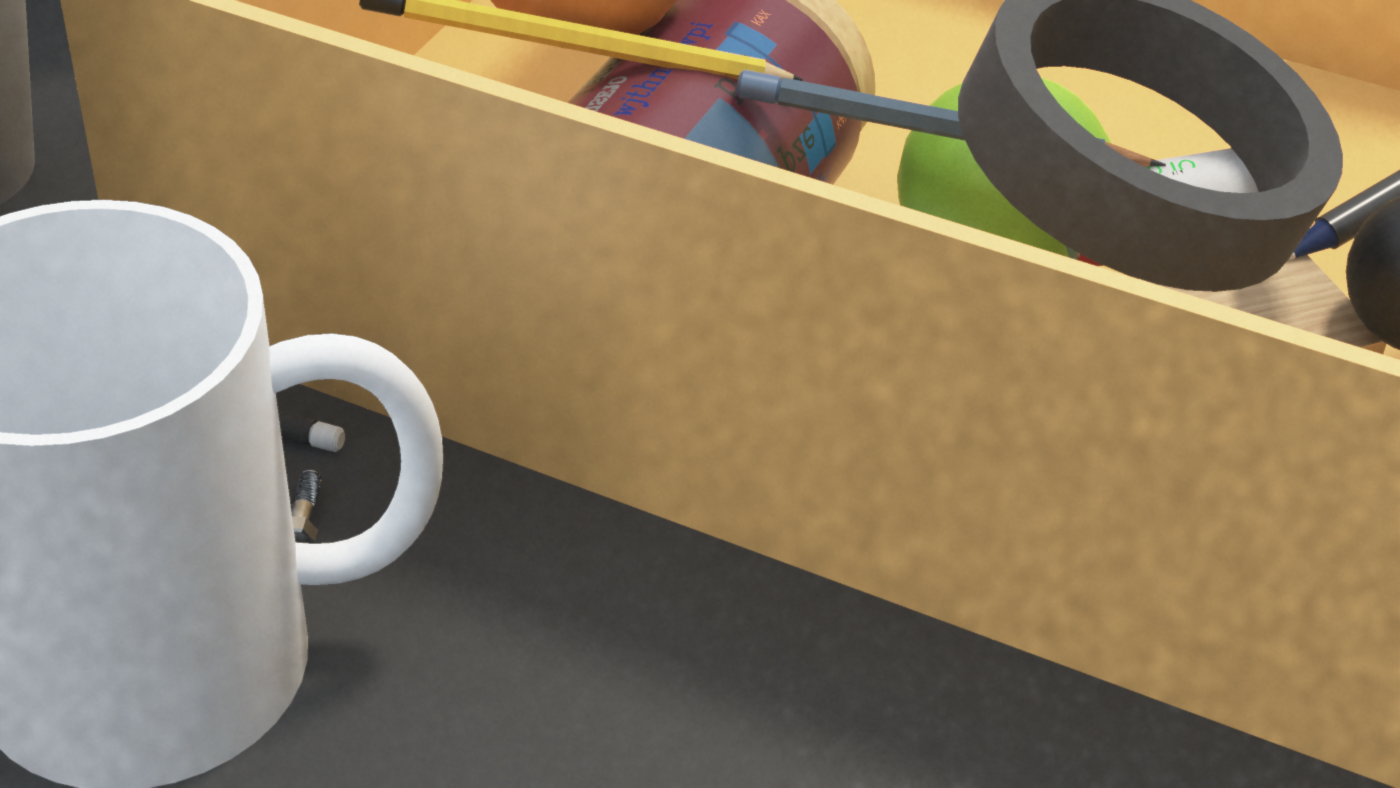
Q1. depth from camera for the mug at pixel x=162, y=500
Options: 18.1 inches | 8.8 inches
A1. 18.1 inches

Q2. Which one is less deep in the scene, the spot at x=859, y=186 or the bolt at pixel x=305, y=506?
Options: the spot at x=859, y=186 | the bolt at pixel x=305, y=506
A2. the bolt at pixel x=305, y=506

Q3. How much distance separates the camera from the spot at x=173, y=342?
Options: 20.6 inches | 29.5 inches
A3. 20.6 inches

